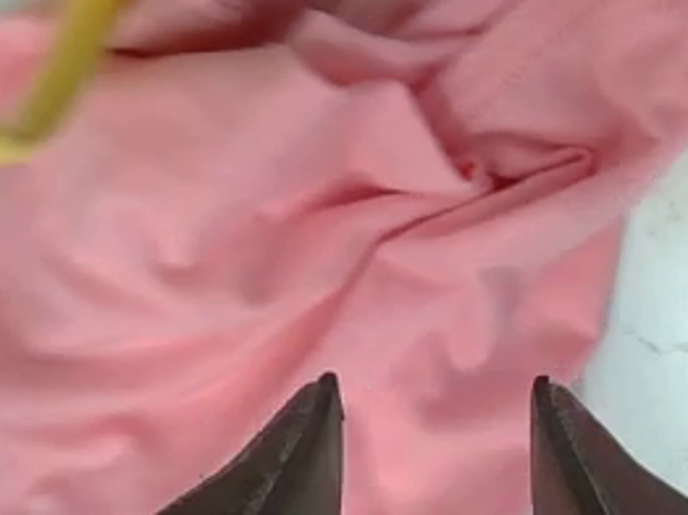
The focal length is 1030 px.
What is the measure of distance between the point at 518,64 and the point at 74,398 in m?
0.142

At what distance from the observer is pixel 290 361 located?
0.266m

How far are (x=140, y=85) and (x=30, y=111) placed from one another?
33 millimetres

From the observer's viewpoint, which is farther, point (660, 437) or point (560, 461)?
point (660, 437)

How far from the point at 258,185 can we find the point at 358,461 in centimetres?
8.2

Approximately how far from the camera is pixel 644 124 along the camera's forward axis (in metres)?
0.213

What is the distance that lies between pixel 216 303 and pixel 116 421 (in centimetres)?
5.6

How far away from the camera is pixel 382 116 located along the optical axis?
0.223 metres

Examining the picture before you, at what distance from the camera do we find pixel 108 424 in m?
0.283

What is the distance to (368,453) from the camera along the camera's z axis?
0.897 ft

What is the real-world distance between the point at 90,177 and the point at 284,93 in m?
0.053

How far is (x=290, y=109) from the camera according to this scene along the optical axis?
0.225 meters

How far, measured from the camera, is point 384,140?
22.7 cm

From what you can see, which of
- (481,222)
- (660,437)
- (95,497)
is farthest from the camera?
(95,497)

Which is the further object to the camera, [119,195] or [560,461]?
[119,195]

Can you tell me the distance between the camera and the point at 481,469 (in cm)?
26.7

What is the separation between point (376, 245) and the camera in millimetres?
245

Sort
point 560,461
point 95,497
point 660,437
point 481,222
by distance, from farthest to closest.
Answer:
point 95,497 → point 660,437 → point 481,222 → point 560,461

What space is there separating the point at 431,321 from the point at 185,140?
75 millimetres

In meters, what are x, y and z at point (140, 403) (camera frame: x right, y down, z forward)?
(-0.053, 0.038, 0.276)

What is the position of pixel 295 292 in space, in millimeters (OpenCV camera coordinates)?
(-11, 8, 249)

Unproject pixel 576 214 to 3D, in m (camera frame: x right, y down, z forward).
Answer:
(0.052, -0.010, 0.227)
